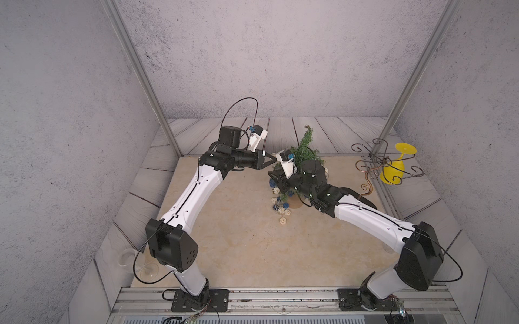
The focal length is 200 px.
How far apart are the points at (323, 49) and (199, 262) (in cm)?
101.5
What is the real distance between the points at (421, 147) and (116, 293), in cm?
136.0
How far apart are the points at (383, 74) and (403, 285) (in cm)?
84.6
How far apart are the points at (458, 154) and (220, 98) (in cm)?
98.9
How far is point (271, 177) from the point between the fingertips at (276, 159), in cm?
6.8
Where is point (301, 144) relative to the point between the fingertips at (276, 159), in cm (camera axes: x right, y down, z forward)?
9.2, -5.6, 1.0
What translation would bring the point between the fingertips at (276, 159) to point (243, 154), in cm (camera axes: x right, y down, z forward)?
-11.1, -1.3, -8.5
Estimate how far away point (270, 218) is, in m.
0.970
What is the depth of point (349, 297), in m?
0.746
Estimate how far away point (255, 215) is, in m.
0.985
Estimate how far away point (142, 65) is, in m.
0.874
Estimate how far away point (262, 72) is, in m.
0.908
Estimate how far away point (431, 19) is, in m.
0.760
